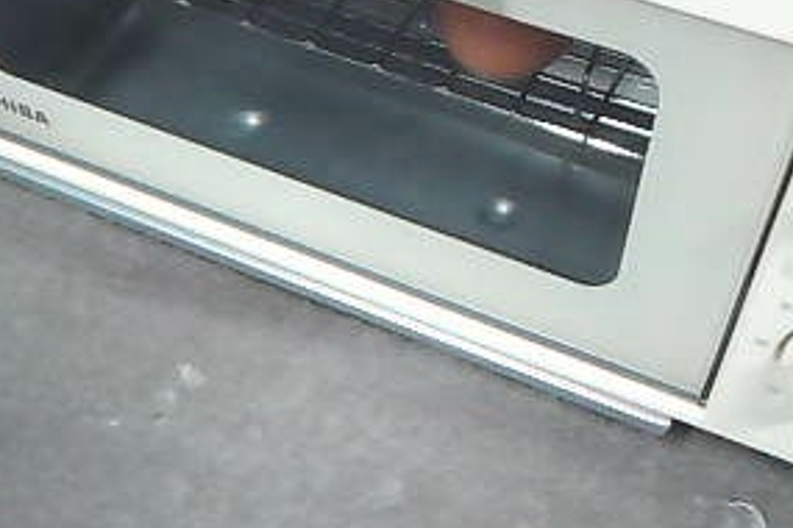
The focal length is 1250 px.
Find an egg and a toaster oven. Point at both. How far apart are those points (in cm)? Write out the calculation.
Egg: at (505, 48), depth ≈ 35.3 cm
Toaster oven: at (683, 81), depth ≈ 28.5 cm
Offset across the image ≈ 4.1 cm
Depth offset = 35.3 − 28.5 = 6.8 cm
Straight-line distance = √(offset across the image² + depth offset²) = √(4.1² + 6.8²) = 7.9 cm
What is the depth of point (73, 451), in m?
0.41
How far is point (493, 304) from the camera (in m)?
0.39
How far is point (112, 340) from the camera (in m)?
0.44
